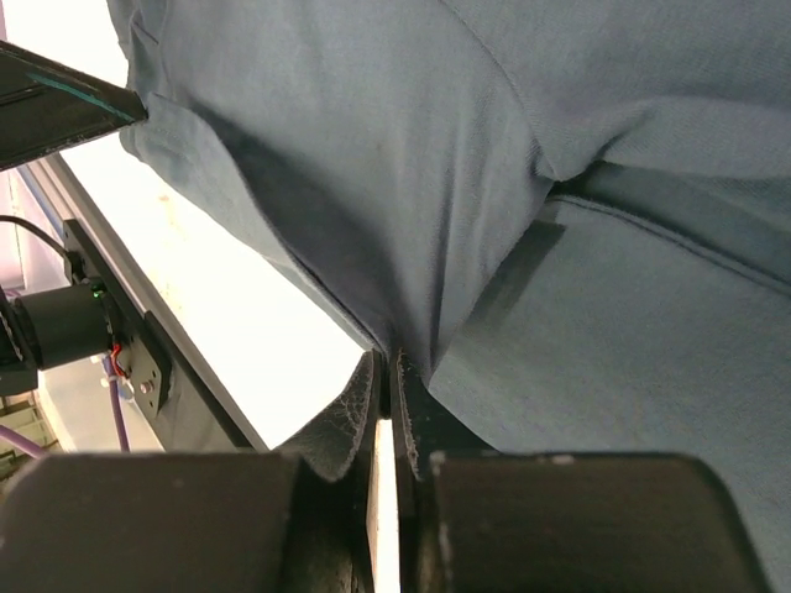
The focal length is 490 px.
How far is the cloth at (x=383, y=145) in front of your fingers, counting only the direction they point in centimetres? Reply in plain English.
=> The cloth at (x=383, y=145) is 6.5 cm ahead.
